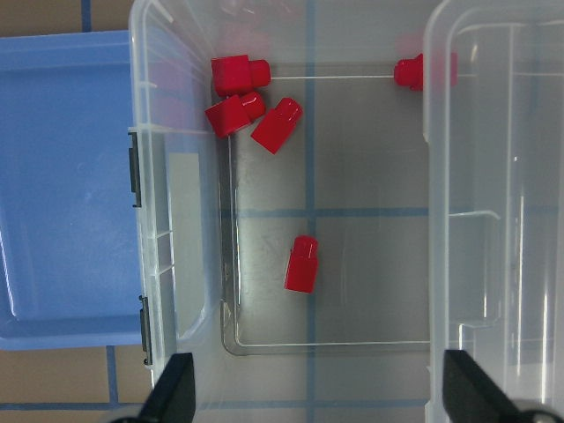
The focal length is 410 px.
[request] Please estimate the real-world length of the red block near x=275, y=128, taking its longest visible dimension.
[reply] 56 millimeters
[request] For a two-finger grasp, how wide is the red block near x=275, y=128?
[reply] 31 millimeters
